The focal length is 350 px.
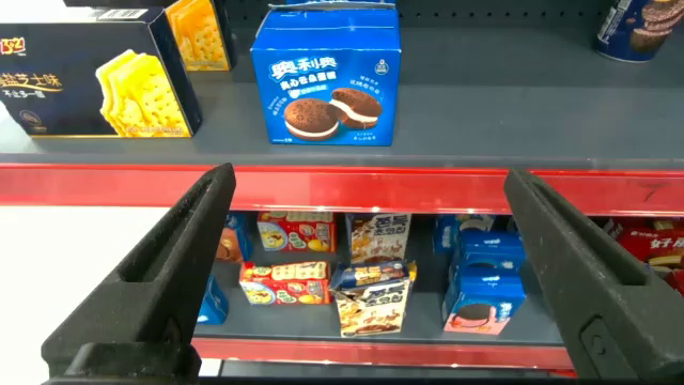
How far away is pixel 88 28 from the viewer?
26.0 centimetres

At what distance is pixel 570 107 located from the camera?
1.145ft

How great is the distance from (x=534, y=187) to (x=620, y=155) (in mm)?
259

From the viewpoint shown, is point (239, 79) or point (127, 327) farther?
point (239, 79)

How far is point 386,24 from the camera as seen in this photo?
0.902 ft

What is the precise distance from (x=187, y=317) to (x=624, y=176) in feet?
1.12

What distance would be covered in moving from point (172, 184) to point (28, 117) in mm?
142

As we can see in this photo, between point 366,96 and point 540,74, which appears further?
point 540,74

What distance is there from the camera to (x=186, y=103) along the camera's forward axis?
310 mm

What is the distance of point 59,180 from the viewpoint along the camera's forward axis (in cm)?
30.9

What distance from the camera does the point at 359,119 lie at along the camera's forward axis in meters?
0.29

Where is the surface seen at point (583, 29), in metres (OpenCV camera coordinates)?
(0.324, -0.224, 0.475)

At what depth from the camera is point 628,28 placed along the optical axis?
1.300 ft

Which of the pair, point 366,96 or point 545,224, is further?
point 366,96

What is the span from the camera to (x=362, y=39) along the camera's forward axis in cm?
26.1

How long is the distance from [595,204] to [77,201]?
45.9cm

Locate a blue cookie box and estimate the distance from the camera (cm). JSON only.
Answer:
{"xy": [325, 74], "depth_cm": 26.6}

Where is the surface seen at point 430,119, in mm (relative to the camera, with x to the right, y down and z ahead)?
(84, -73, 338)
